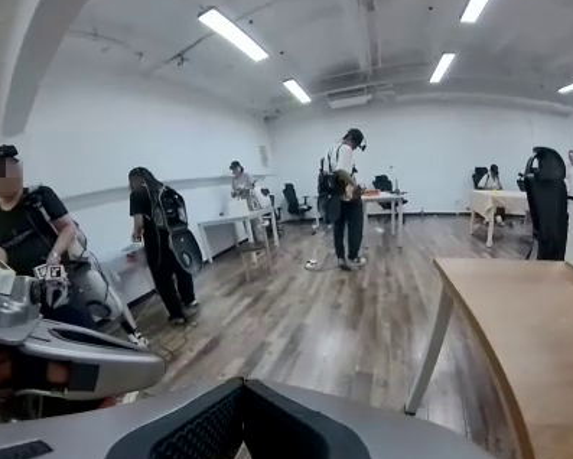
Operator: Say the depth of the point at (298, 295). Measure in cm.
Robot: 217.4 cm
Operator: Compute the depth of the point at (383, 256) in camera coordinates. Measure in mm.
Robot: 3066 mm
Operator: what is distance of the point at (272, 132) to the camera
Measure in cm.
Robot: 601.4 cm
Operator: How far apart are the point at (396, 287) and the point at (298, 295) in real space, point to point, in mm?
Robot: 1007 mm
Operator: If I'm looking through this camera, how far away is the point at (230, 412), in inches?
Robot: 3.0 in
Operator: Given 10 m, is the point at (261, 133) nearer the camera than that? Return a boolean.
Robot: true
